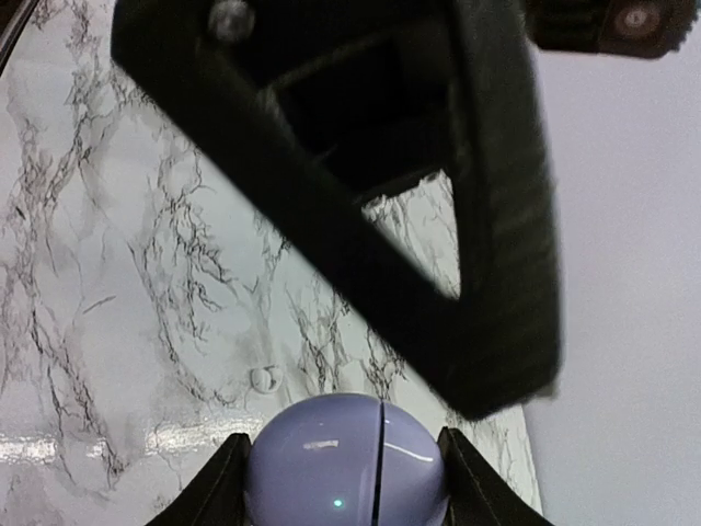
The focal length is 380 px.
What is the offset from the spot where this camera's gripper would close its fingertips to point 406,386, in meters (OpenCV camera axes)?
(0.073, 0.088, 0.309)

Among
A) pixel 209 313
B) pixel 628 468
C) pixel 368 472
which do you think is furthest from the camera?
pixel 628 468

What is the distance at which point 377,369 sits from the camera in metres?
0.384

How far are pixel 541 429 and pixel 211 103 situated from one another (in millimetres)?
678

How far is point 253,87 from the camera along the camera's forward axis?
55 millimetres

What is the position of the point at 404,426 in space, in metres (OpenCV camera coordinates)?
(0.015, 0.038, 0.080)

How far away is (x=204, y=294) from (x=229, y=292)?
23mm

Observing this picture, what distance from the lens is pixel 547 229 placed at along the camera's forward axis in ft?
0.158

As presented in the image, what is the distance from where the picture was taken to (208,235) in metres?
0.318

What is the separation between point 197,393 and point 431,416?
0.272 metres

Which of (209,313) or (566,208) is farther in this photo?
(566,208)

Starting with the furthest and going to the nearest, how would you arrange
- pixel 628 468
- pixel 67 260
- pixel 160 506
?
pixel 628 468
pixel 67 260
pixel 160 506

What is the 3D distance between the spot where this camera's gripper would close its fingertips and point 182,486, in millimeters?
201

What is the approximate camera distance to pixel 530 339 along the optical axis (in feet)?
0.163

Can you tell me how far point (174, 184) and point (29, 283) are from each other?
0.155 meters

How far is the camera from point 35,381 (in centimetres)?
18.3

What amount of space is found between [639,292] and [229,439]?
0.595 m

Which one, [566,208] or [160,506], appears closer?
[160,506]

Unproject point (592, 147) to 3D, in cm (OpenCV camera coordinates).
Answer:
(41.2, -18.6, 50.7)

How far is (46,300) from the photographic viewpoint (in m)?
0.208

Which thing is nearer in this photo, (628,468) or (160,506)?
(160,506)

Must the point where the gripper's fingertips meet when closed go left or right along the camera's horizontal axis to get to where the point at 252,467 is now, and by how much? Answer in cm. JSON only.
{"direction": "left", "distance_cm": 2.2}

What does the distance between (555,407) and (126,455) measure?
605 millimetres

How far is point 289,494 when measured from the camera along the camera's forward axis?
0.070m

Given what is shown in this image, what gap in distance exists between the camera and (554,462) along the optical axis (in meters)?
0.506

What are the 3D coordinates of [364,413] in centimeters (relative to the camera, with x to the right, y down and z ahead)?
(0.5, 3.4, 8.0)

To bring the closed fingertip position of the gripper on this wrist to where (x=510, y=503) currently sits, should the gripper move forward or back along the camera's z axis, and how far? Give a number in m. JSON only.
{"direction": "back", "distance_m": 0.037}
